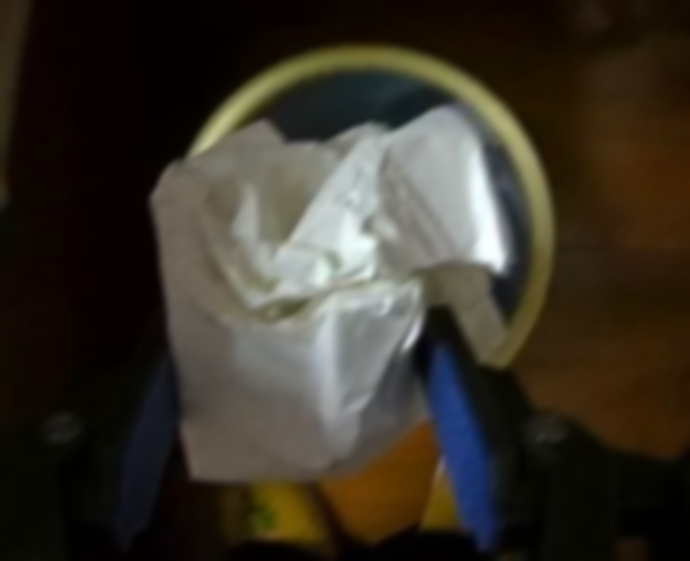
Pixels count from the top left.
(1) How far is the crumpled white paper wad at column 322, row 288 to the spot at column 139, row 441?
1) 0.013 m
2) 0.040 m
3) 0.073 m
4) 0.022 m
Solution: 2
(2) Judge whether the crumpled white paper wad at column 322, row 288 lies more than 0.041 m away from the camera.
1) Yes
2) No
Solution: 1
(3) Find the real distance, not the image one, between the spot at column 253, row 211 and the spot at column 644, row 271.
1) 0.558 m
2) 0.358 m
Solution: 1
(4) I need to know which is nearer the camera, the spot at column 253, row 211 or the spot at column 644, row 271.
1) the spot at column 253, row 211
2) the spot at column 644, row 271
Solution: 1
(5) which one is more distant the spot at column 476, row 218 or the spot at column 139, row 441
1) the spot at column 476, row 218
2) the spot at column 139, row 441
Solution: 1
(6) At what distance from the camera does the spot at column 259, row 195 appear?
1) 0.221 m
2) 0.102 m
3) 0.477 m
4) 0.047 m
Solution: 2
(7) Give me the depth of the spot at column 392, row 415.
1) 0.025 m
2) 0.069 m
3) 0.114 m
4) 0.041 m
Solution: 3
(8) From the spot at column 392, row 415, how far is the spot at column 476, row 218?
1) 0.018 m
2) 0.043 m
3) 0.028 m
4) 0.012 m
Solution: 2
